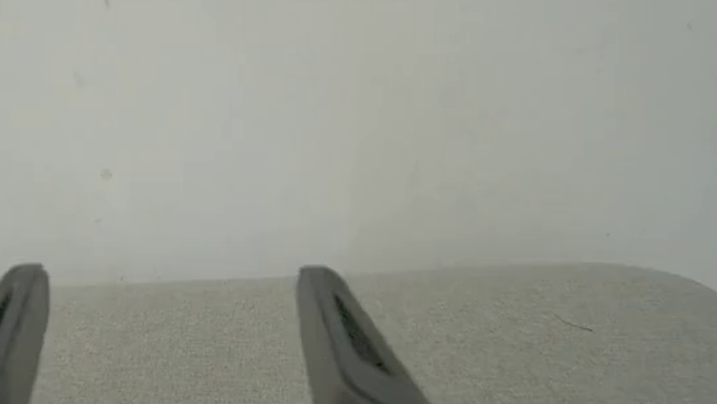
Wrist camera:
Quick sanity check: pixel (321, 188) more than 80 cm out from the camera?
(a) No
(b) Yes
a

camera to pixel (494, 16) distance pls
(a) 34.7 cm
(b) 53.7 cm
b

Distance from pixel (534, 340) to pixel (4, 362)?
(a) 59.7 cm
(b) 95.9 cm
(c) 37.2 cm
c

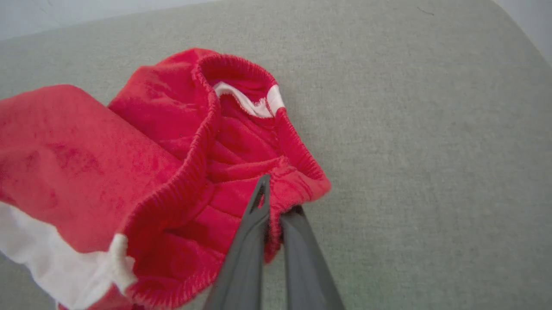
Quick sanity check: the white tag seen at (247, 103) more than 40 cm out from the camera?
(a) No
(b) Yes
a

camera to pixel (196, 140) distance pls
(a) 6.2 cm
(b) 12.3 cm
b

Distance from the white tag seen at (247, 103) to pixel (357, 164)?
(a) 9.1 cm
(b) 19.2 cm
a

